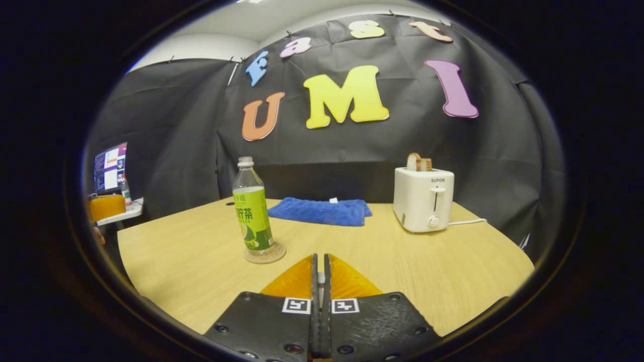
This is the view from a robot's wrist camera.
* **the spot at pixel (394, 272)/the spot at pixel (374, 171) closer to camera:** the spot at pixel (394, 272)
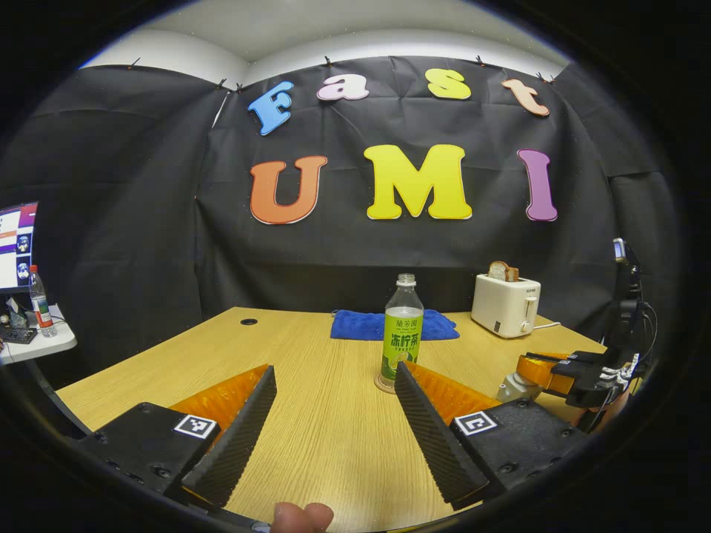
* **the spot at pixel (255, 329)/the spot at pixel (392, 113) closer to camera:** the spot at pixel (255, 329)
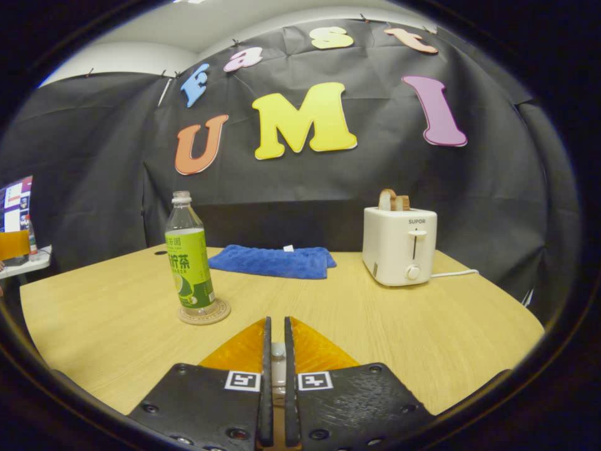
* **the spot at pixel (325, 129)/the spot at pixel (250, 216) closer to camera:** the spot at pixel (325, 129)
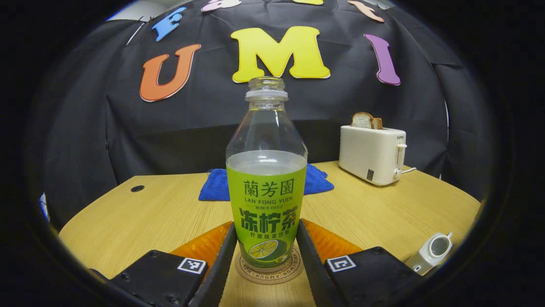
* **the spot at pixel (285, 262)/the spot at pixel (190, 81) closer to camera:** the spot at pixel (285, 262)
